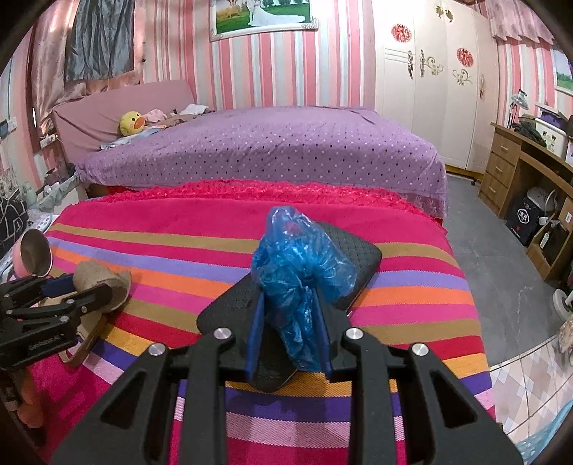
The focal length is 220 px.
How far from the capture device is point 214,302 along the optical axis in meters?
0.153

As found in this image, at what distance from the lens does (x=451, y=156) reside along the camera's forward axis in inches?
70.17

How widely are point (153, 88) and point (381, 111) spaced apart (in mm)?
2360

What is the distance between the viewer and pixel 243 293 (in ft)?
0.518

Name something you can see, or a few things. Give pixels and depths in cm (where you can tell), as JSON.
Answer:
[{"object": "crumpled blue plastic bag", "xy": [301, 275], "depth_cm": 10.9}, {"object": "wooden desk", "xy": [526, 172]}, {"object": "purple bed", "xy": [269, 150], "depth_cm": 77.6}]

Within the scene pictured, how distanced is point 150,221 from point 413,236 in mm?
321

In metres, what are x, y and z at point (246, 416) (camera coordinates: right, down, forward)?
(-0.025, 0.110, 0.099)

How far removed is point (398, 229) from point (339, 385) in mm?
175

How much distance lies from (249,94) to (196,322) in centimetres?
285.1

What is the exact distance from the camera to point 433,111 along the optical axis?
1569 millimetres

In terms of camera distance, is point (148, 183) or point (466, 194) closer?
point (148, 183)

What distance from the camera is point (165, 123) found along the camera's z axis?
1.639 meters

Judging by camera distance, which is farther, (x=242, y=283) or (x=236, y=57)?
(x=236, y=57)

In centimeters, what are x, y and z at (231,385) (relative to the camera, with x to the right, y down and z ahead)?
(-3.6, 9.8, 11.6)

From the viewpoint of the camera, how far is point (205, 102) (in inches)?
94.86

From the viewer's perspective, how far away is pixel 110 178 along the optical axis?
3.065ft

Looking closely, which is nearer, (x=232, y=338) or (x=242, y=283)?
(x=232, y=338)

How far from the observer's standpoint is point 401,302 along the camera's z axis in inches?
6.15
